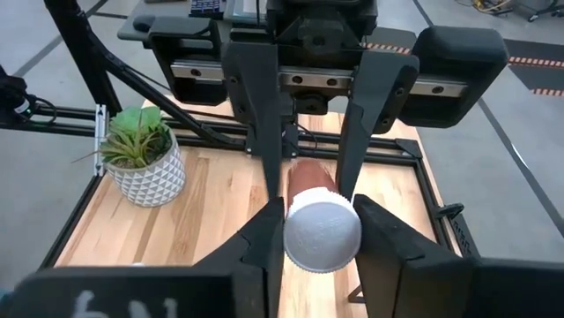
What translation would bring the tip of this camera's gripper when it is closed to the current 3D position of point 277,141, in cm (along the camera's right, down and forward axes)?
(-1.5, -2.8, 2.6)

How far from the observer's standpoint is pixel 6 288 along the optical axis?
460 millimetres

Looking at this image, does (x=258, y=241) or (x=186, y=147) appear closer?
(x=258, y=241)

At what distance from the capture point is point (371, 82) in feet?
0.469

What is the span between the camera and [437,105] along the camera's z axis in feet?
0.607

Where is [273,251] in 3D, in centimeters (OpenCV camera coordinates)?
(-0.3, 2.3, 7.2)

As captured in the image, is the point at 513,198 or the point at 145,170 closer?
the point at 145,170

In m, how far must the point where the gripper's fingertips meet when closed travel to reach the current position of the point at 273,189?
0.026

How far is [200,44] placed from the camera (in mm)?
166

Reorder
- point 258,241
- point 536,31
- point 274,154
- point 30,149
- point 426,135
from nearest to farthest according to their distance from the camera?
point 258,241 < point 274,154 < point 30,149 < point 426,135 < point 536,31

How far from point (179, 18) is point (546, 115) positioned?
3.250 m

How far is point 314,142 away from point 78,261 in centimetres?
55.7

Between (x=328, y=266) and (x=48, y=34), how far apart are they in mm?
3545

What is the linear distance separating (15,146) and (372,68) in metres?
0.835

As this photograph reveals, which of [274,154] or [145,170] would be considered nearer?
[274,154]

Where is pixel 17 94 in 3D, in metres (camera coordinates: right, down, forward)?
(-0.614, -0.151, 0.644)

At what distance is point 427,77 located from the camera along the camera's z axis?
0.161 m

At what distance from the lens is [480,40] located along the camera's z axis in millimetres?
145

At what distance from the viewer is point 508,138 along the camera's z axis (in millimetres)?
2182

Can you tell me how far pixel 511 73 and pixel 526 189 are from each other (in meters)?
1.624

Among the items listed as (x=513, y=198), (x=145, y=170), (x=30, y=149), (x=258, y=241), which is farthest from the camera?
(x=513, y=198)

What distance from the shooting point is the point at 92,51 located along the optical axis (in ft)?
1.686

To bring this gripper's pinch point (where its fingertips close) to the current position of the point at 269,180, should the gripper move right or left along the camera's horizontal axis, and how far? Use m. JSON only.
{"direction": "left", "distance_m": 0.018}

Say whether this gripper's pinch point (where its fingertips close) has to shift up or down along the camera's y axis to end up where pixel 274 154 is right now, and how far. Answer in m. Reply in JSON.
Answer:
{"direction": "up", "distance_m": 0.022}

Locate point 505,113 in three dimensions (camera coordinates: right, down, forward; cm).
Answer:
(185.4, -40.4, 239.4)

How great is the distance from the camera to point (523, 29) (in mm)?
3601

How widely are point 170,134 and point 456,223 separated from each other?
63.3cm
